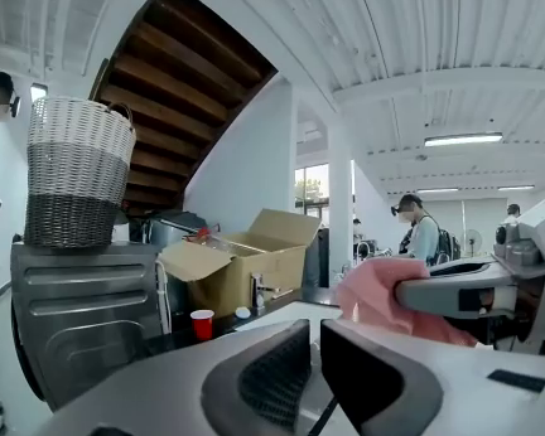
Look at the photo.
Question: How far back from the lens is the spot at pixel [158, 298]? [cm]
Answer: The depth is 68.1 centimetres.

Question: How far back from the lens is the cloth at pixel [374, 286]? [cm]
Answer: The depth is 15.9 centimetres.

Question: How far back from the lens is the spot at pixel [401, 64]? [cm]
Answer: The depth is 135.5 centimetres.

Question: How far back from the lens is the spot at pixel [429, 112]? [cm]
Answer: The depth is 188.7 centimetres.

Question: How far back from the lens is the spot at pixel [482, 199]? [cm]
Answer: The depth is 282.3 centimetres.

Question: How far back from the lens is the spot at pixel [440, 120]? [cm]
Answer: The depth is 194.4 centimetres.

